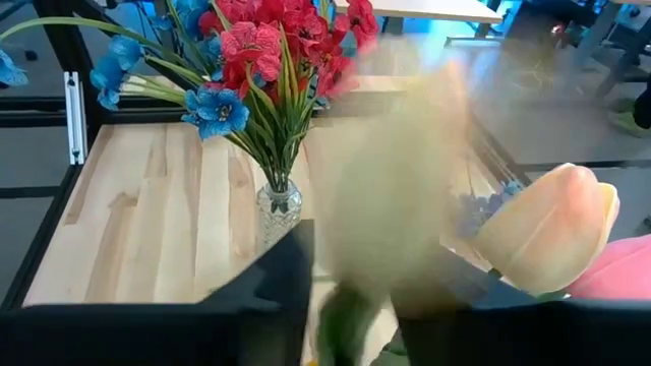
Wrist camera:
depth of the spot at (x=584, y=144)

Around 2301 mm

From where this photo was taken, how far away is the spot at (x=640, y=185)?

Around 2051 mm

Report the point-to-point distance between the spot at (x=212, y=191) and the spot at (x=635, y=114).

Around 3266 mm

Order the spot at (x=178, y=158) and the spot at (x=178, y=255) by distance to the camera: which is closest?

The spot at (x=178, y=255)

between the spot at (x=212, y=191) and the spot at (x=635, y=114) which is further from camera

The spot at (x=635, y=114)

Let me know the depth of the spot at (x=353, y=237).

Around 84 mm

